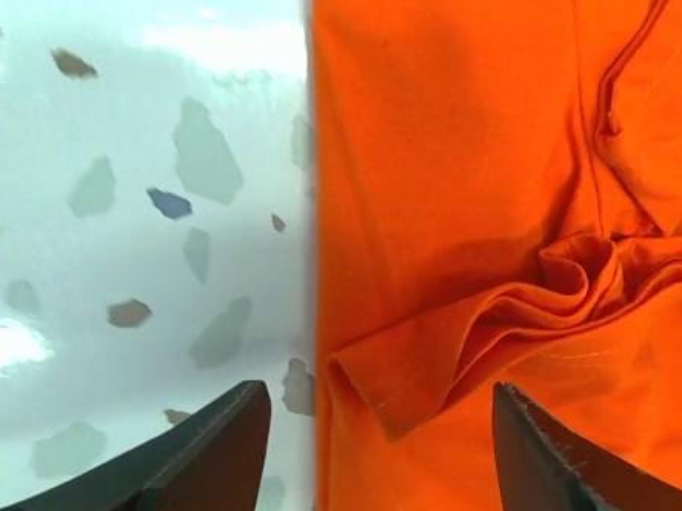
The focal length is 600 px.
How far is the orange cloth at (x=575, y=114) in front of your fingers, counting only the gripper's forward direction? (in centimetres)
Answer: about 7.3 cm
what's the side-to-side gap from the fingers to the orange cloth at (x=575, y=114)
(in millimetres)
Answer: right by 56 mm
